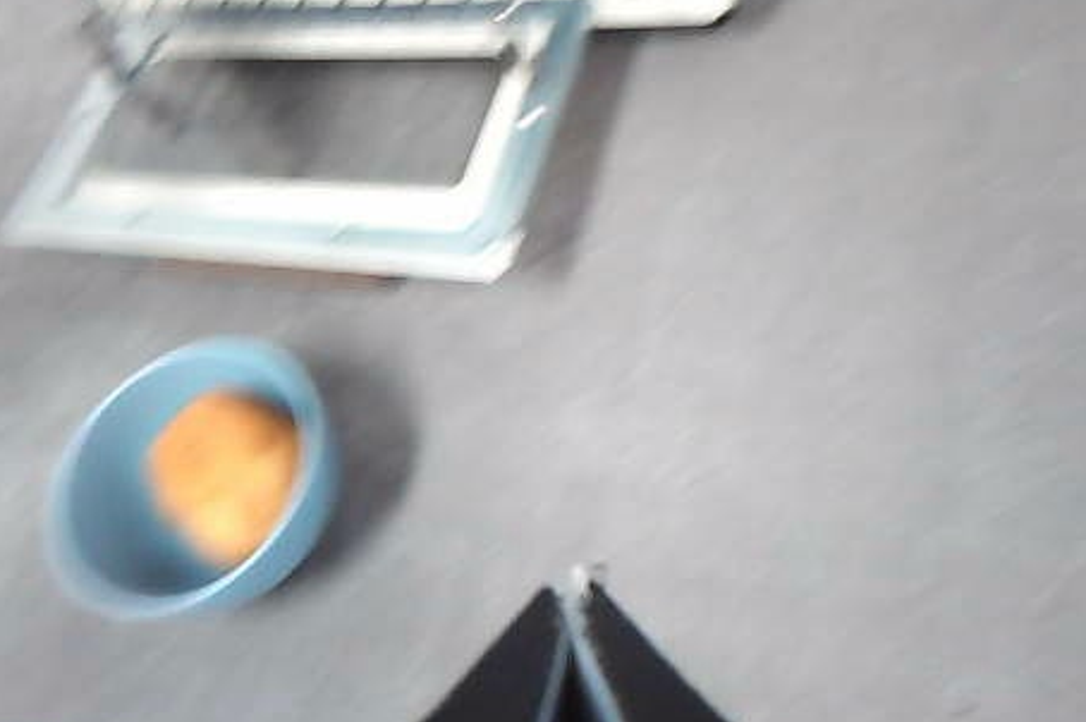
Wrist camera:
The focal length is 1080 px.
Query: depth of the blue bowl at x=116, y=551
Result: The distance from the camera to the blue bowl at x=116, y=551 is 18.2 in.
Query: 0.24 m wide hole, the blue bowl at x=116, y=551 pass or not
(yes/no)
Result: Yes.
